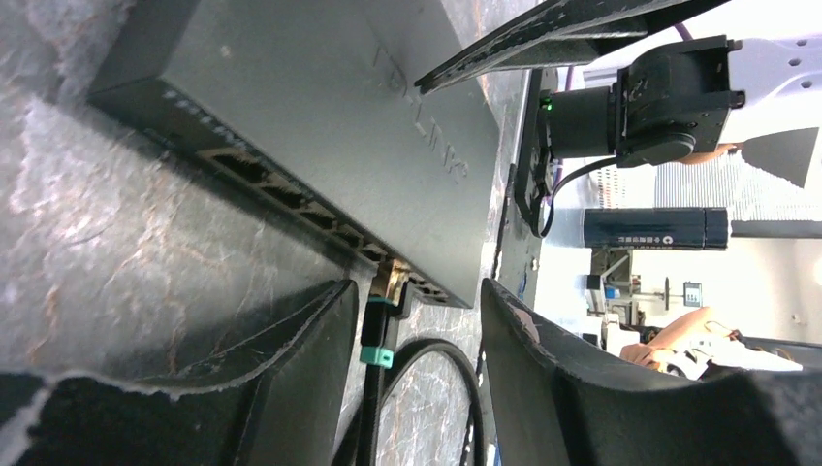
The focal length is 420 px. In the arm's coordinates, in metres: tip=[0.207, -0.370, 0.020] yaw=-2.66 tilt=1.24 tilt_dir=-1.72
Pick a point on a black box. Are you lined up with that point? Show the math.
Black box: at (264, 84)
Going straight down, the gripper lands at: (410, 286)
Error right in the image ≈ -0.068 m
Error up in the image ≈ 0.050 m
Image right, in the arm's axes = (cos(yaw), sin(yaw)) = (cos(-2.66), sin(-2.66)) = (-0.886, -0.463)
Image up, in the arm's axes = (-sin(yaw), cos(yaw)) = (0.463, -0.886)
Move = error right × image right + error up × image up = -0.068 × (-0.886, -0.463) + 0.050 × (0.463, -0.886) = (0.083, -0.013) m
Goal = tip + move = (0.207, -0.370) + (0.083, -0.013) = (0.290, -0.383) m
Length of the move = √(0.083² + (-0.013)²) = 0.084 m
Lined up (within 0.02 m)? 0.084 ≥ 0.02, so no
